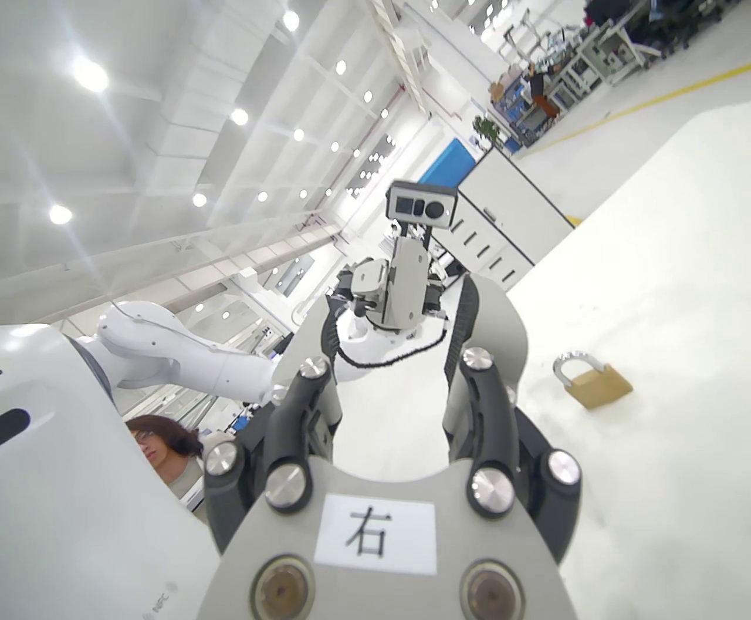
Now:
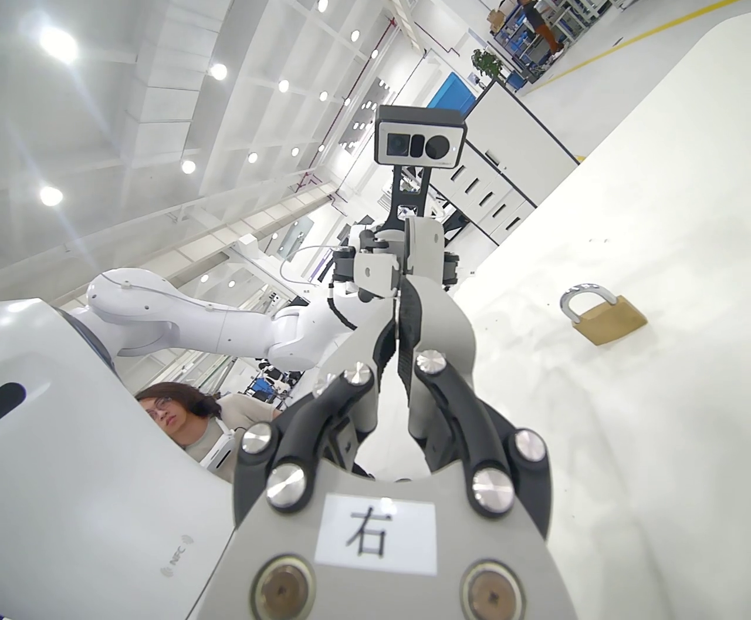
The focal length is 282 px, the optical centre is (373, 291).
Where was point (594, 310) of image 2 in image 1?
[583, 376]
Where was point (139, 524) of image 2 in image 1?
[124, 564]
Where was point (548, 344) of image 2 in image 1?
[542, 404]
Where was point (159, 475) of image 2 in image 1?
[147, 514]
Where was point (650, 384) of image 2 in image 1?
[635, 449]
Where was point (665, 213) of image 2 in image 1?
[647, 287]
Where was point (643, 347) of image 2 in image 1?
[629, 414]
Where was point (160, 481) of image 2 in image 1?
[147, 521]
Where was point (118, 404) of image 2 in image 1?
[114, 438]
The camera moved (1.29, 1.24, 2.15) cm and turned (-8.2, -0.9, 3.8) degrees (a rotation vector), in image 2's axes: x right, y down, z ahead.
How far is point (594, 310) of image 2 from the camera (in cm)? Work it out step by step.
Same point in image 1: (583, 376)
Lens distortion: too large to triangulate
Depth by eye ≈ 22.5 cm
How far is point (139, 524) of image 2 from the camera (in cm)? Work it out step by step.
Same point in image 1: (124, 564)
Lens distortion: too large to triangulate
Depth by eye ≈ 25.1 cm
